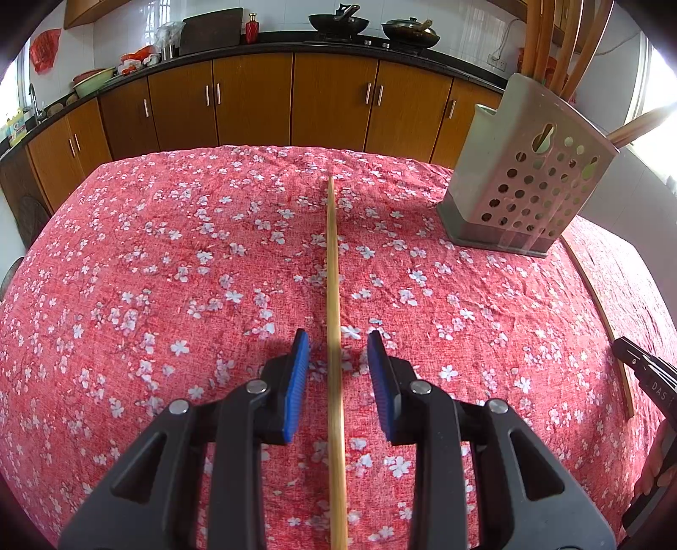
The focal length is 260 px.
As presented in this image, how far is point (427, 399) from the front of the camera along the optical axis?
6.9 cm

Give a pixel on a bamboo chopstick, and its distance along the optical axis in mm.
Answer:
(333, 271), 157 mm

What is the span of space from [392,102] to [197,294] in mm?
1261

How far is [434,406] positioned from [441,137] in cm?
143.5

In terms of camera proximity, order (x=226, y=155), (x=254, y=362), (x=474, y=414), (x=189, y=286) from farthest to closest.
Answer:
1. (x=226, y=155)
2. (x=189, y=286)
3. (x=254, y=362)
4. (x=474, y=414)

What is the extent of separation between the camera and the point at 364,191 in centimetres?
22.3

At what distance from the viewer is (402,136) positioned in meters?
1.163

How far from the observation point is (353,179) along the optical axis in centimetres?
23.5

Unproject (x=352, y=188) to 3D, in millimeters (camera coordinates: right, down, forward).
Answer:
(13, -79, 225)

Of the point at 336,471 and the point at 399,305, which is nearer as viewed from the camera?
the point at 336,471

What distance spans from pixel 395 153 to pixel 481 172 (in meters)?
1.250

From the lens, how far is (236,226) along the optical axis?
0.588ft

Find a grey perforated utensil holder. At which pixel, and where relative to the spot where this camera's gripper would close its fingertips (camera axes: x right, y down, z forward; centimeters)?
(525, 186), offset (13.8, -10.0, 1.6)

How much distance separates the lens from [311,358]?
0.408 feet

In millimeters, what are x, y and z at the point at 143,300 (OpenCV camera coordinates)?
(-122, 15, 129)

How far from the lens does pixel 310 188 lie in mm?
218

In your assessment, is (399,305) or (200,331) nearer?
(200,331)

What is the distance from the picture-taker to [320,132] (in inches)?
44.74

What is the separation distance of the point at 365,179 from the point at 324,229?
8.8 cm
